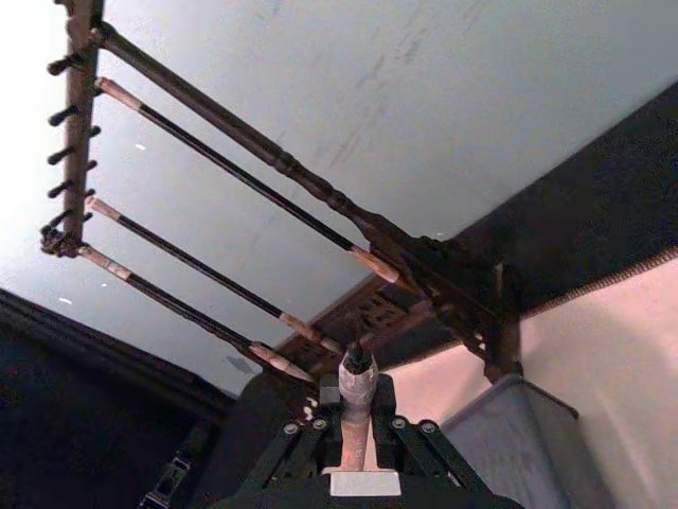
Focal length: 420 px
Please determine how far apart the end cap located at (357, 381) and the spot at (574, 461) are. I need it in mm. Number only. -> 120
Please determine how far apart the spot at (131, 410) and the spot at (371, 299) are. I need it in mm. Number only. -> 917
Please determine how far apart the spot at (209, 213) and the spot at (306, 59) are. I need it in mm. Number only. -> 276
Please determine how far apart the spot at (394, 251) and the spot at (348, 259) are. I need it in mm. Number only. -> 292
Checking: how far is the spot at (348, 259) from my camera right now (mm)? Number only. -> 564
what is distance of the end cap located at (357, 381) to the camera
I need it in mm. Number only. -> 147
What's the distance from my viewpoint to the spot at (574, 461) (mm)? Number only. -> 188
